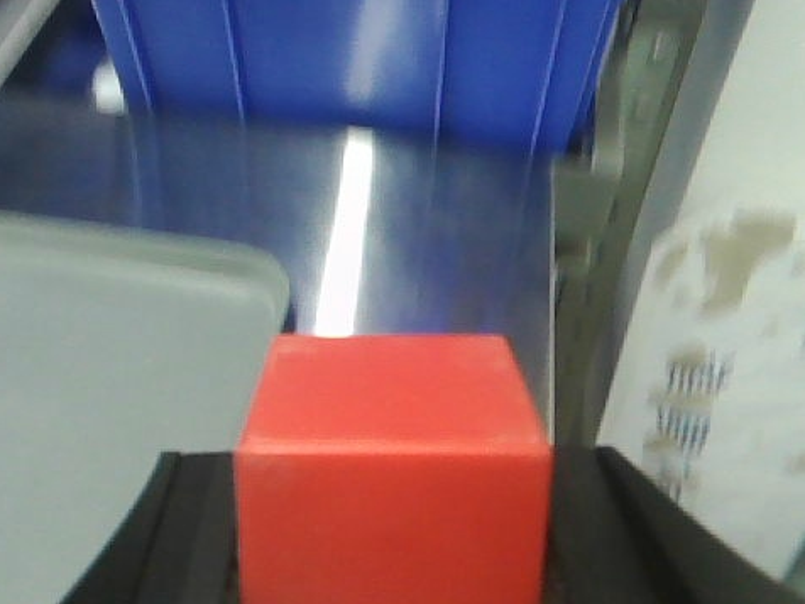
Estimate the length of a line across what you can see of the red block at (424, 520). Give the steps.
Physical size ≈ 3.1 cm
Edge pixels: (239, 520), (547, 520)
Apparent size = 547 - 239 = 308 px
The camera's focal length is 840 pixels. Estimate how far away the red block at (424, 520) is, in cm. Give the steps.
Distance from the camera = focal length × physical size / apparent size = 840 × 3.1 / 308 = 8.5 cm
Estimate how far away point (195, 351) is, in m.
0.407
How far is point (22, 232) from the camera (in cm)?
44.8
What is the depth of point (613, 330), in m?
0.909
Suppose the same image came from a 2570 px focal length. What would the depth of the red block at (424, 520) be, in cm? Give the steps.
Distance from the camera = focal length × physical size / apparent size = 2570 × 3.1 / 308 = 25.9 cm
